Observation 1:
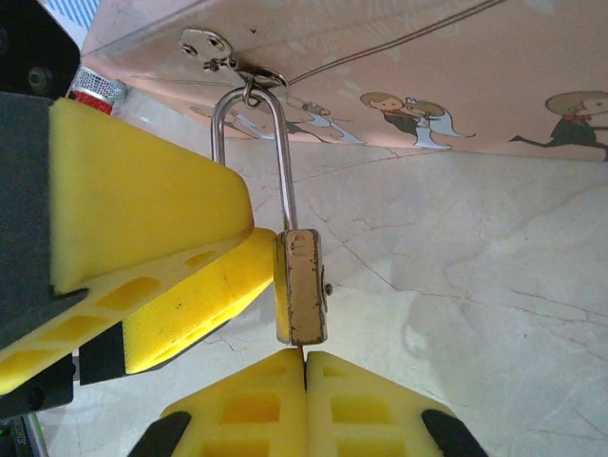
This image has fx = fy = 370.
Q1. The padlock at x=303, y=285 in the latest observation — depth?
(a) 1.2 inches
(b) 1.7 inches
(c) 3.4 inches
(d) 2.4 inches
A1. c

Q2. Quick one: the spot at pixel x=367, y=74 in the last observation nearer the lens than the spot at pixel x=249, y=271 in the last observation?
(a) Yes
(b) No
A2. a

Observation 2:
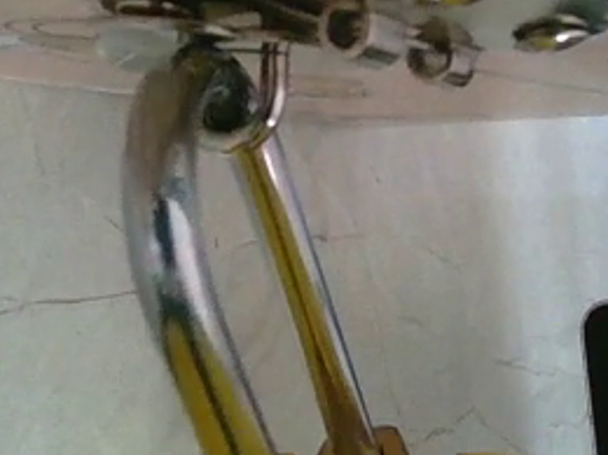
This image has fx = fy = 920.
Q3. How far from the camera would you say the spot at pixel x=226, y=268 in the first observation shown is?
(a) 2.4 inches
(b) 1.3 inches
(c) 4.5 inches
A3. c

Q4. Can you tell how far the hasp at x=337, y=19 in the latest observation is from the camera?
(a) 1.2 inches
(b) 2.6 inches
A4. b

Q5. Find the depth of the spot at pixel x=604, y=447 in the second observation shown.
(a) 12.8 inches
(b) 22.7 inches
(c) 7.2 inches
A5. c

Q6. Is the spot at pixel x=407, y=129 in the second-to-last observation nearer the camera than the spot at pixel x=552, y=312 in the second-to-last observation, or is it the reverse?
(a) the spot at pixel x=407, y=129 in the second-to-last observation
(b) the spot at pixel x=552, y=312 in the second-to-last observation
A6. b

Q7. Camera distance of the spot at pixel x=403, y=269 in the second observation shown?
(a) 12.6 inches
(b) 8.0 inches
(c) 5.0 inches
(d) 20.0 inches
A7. b

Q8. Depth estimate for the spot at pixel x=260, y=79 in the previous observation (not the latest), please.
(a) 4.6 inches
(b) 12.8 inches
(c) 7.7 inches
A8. a

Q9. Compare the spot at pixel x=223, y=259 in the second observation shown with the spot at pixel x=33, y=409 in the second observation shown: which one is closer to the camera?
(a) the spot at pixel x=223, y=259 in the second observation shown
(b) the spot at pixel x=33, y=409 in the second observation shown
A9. b

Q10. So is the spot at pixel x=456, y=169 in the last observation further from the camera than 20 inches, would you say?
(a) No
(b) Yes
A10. a

